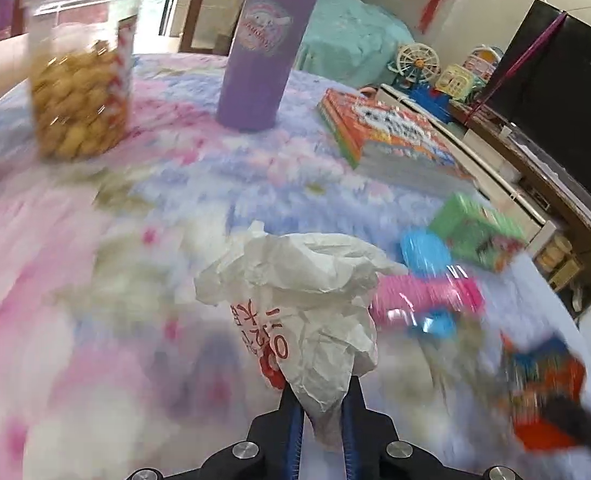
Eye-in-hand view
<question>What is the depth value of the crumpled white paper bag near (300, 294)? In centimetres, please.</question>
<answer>About 9.6 cm</answer>
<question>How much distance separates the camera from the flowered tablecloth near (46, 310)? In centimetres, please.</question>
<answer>About 11.9 cm</answer>
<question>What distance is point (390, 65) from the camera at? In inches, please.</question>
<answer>About 61.6 in</answer>
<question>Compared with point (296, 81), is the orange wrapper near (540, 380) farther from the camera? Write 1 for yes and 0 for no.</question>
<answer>0</answer>
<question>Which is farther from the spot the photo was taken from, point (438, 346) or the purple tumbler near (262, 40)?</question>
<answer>The purple tumbler near (262, 40)</answer>
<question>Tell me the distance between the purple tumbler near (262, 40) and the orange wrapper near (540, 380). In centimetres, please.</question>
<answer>About 28.7 cm</answer>
